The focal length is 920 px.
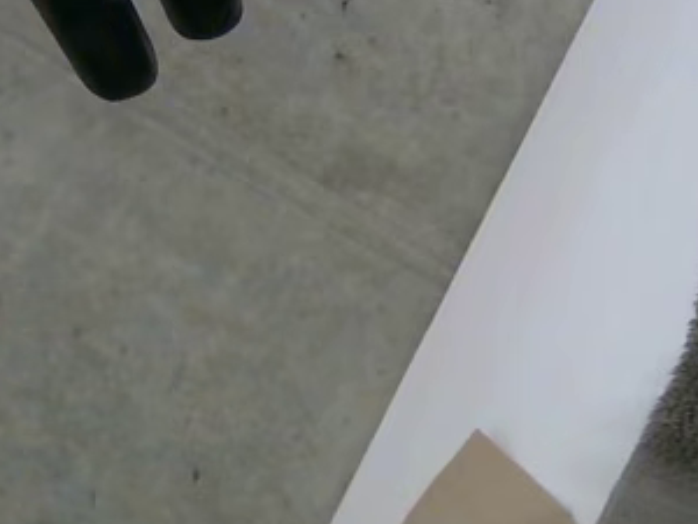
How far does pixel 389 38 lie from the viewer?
69.0cm

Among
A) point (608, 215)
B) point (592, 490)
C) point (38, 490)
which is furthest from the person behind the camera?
point (38, 490)

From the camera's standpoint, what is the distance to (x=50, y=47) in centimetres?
63.4

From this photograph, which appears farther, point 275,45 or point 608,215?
point 275,45

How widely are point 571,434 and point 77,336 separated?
36.3 cm

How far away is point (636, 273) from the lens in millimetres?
407

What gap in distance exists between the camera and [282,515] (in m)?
0.646

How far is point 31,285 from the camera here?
0.619m

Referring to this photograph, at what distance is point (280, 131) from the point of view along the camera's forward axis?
66.5 centimetres

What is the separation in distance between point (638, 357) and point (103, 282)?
0.385 m

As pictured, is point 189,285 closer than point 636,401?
No

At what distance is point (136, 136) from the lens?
0.641 meters

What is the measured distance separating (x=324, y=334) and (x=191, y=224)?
0.119m

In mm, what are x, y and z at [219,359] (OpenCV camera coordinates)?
(-87, 68, 644)

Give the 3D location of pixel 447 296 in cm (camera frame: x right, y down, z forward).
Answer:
(7.4, 2.6, 67.1)

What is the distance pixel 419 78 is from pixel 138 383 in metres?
0.299

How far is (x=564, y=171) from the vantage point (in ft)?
1.879

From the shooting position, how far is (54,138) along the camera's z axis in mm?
630

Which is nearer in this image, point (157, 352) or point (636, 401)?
point (636, 401)

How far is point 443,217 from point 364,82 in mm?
115

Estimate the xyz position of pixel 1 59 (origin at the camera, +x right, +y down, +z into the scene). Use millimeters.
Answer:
(-220, -129, 625)

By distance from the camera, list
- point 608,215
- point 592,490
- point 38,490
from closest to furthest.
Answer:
point 592,490 → point 608,215 → point 38,490

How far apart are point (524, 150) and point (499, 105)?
0.143 feet
